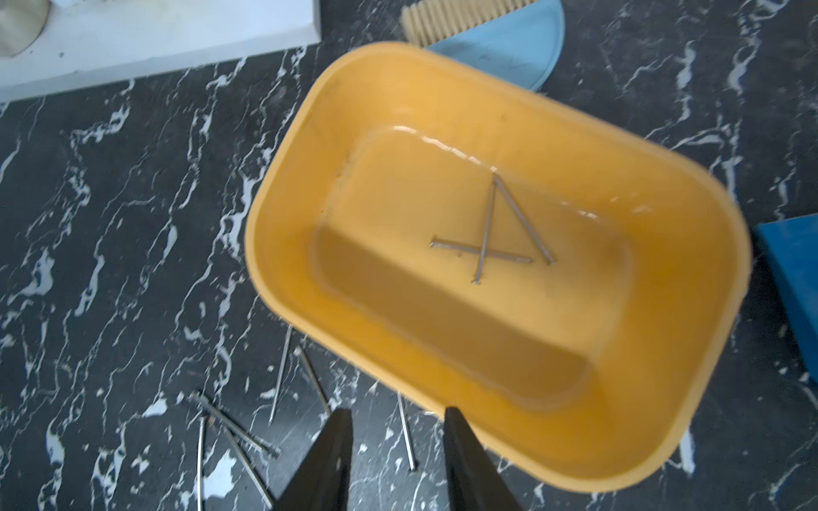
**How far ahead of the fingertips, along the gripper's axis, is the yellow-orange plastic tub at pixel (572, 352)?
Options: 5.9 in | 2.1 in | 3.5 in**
3.5 in

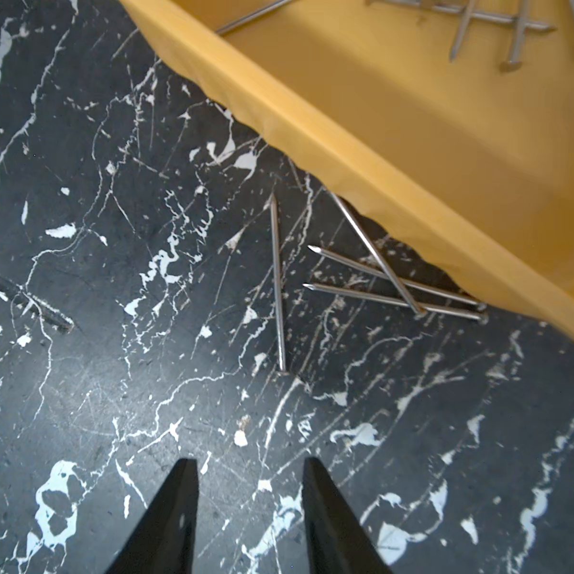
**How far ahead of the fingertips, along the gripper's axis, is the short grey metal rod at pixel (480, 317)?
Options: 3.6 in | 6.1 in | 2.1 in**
2.1 in

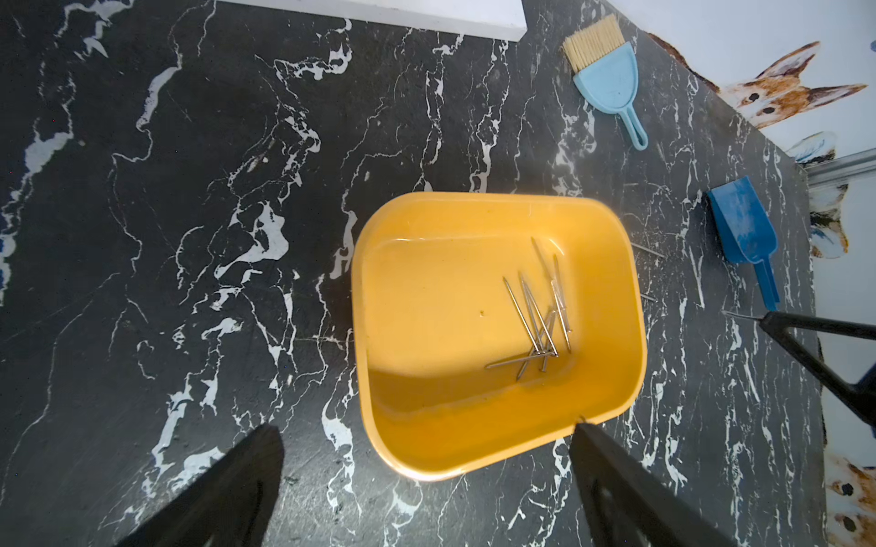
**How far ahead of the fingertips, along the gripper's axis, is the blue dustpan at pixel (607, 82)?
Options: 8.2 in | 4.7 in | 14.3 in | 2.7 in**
14.3 in

